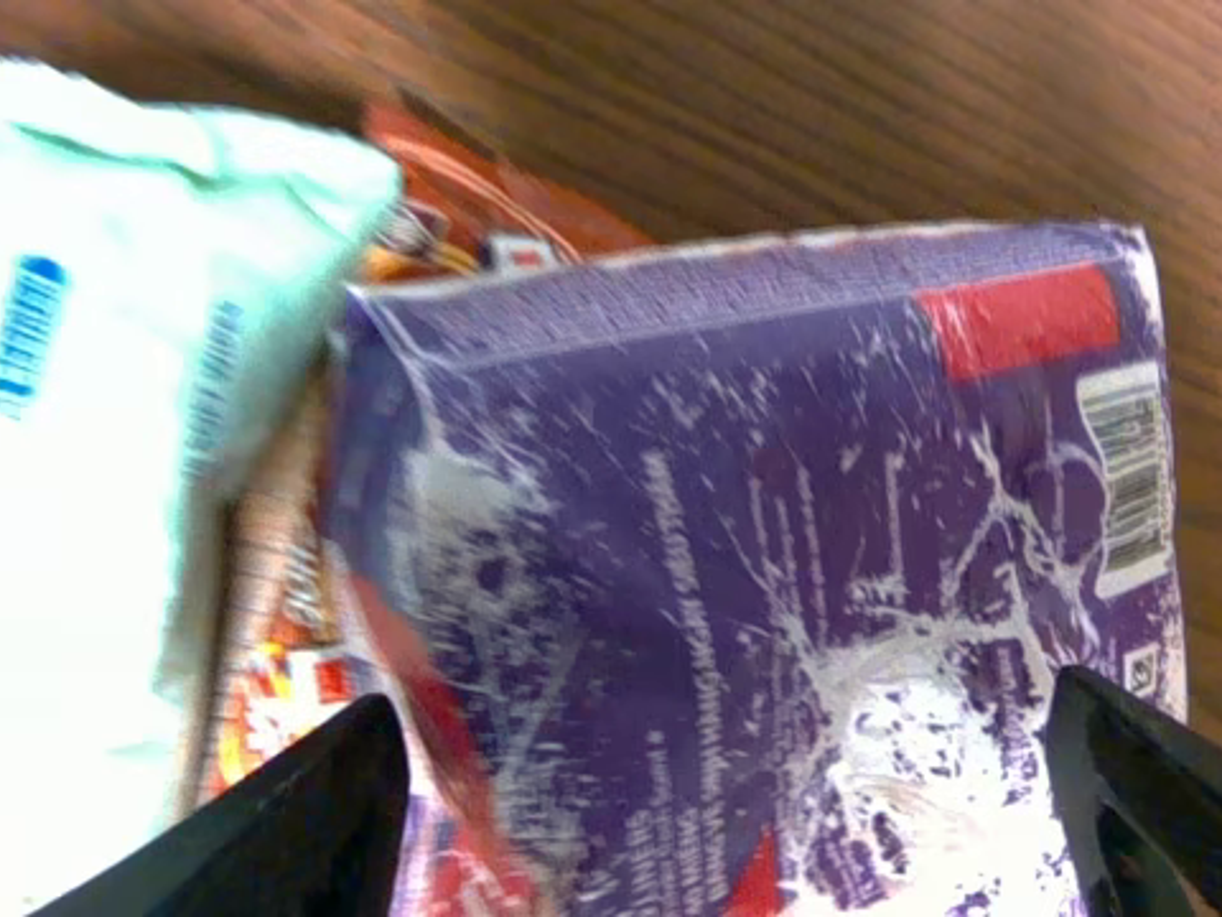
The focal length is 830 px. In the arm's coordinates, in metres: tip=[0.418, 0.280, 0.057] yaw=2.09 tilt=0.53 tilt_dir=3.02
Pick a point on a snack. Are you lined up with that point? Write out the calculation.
Snack: pixel (133, 238)
Spot straight below the gripper: (596, 639)
Gap right in the picture ≈ -0.062 m
Gap up in the picture ≈ 0.059 m
Picture right, in the arm's axes = (cos(yaw), sin(yaw)) = (cos(2.09), sin(2.09)) = (-0.496, 0.868)
Picture up, in the arm's axes = (-sin(yaw), cos(yaw)) = (-0.868, -0.496)
Move = gap right * picture right + gap up * picture up = -0.062 * (-0.496, 0.868) + 0.059 * (-0.868, -0.496) = (-0.020, -0.083) m
Goal = tip + move = (0.418, 0.280) + (-0.020, -0.083) = (0.398, 0.197) m
Distance to move = sqrt((-0.020)^2 + (-0.083)^2) = 0.085 m
Lined up (within 0.02 m)? 0.085 >= 0.02, so no
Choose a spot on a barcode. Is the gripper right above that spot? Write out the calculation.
Barcode: pixel (1116, 393)
Spot straight below the gripper: (596, 639)
Gap right in the picture ≈ 0.064 m
Gap up in the picture ≈ 0.044 m
Picture right, in the arm's axes = (cos(yaw), sin(yaw)) = (cos(2.09), sin(2.09)) = (-0.496, 0.868)
Picture up, in the arm's axes = (-sin(yaw), cos(yaw)) = (-0.868, -0.496)
Move = gap right * picture right + gap up * picture up = 0.064 * (-0.496, 0.868) + 0.044 * (-0.868, -0.496) = (-0.070, 0.034) m
Goal = tip + move = (0.418, 0.280) + (-0.070, 0.034) = (0.348, 0.314) m
Distance to move = sqrt((-0.070)^2 + 0.034^2) = 0.078 m
Lined up (within 0.02 m)? 0.078 >= 0.02, so no
